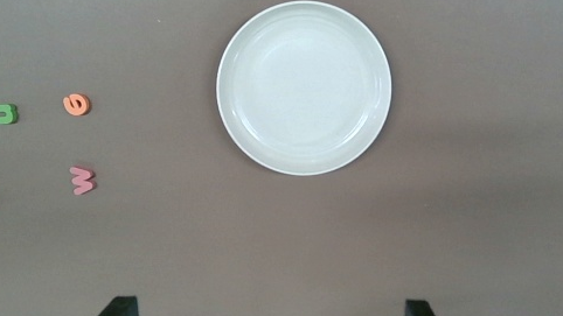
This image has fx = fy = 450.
**Question:** Could a parallel gripper set to 100 millimetres close around the beige plate located at (305, 89)?
**Answer:** no

**Question:** At what distance from the camera does the beige plate located at (305, 89) appear? Reply in plain English.
**Answer:** Depth: 532 millimetres.

